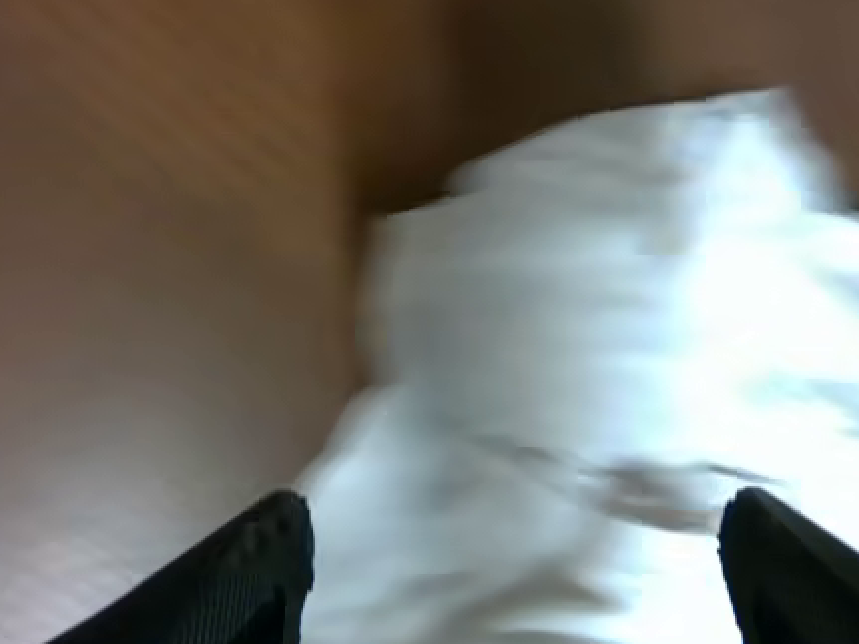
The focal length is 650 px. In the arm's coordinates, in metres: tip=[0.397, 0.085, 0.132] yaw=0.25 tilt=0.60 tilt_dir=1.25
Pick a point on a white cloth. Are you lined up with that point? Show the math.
White cloth: at (666, 337)
Going straight down, the gripper lands at: (373, 406)
Gap right in the picture ≈ 0.120 m
Gap up in the picture ≈ 0.024 m
Picture right, in the arm's axes = (cos(yaw), sin(yaw)) = (cos(0.25), sin(0.25)) = (0.969, 0.247)
Picture up, in the arm's axes = (-sin(yaw), cos(yaw)) = (-0.247, 0.969)
Move = gap right · picture right + gap up · picture up = 0.120 · (0.969, 0.247) + 0.024 · (-0.247, 0.969) = (0.110, 0.053) m
Goal = tip + move = (0.397, 0.085) + (0.110, 0.053) = (0.507, 0.138) m
Length of the move = √(0.110² + 0.053²) = 0.122 m
Lined up (within 0.02 m)? 0.122 ≥ 0.02, so no
